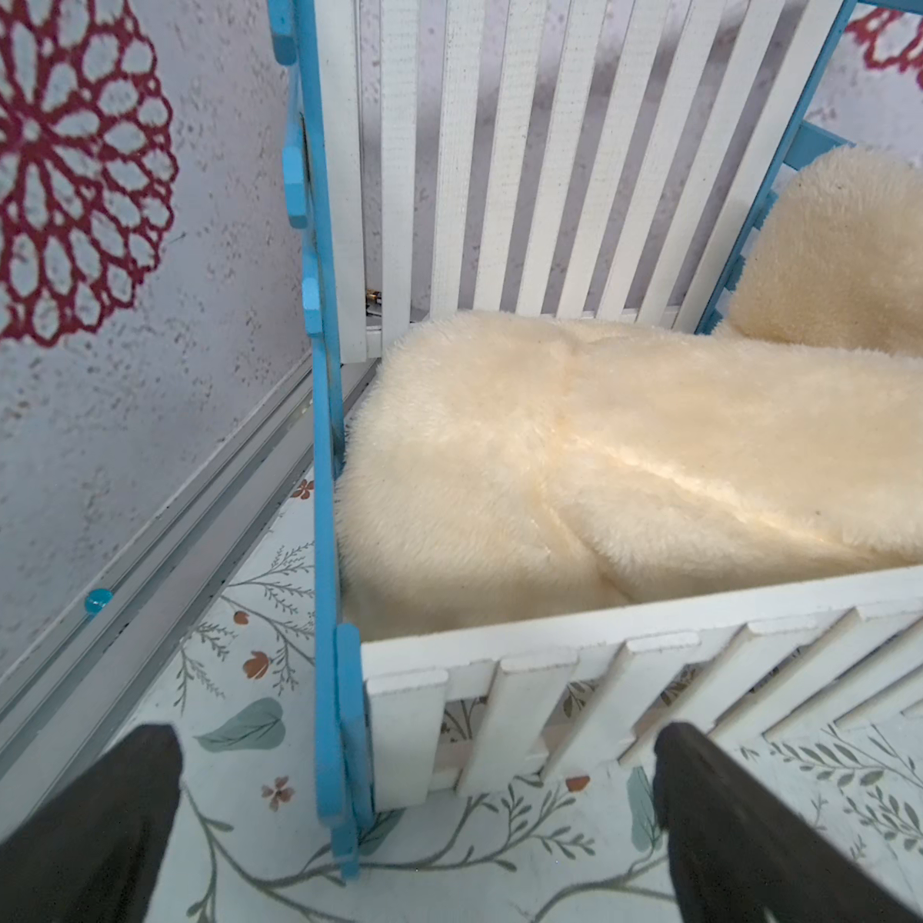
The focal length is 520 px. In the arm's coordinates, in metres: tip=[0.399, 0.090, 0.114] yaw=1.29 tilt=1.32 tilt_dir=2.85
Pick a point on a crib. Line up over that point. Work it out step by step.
Crib: pixel (861, 648)
Going straight down, the gripper lands at: (416, 892)
Offset right in the picture ≈ 0.123 m
Offset up in the picture ≈ 0.036 m
Picture right, in the arm's axes = (cos(yaw), sin(yaw)) = (cos(1.29), sin(1.29)) = (0.277, 0.961)
Picture up, in the arm's axes = (-sin(yaw), cos(yaw)) = (-0.961, 0.277)
Move = offset right · picture right + offset up · picture up = 0.123 · (0.277, 0.961) + 0.036 · (-0.961, 0.277) = (-0.001, 0.128) m
Target = tip + move = (0.399, 0.090) + (-0.001, 0.128) = (0.398, 0.218) m
Distance to move = √((-0.001)² + 0.128²) = 0.128 m
Lined up before moving (within 0.02 m)? 0.128 ≥ 0.02, so no
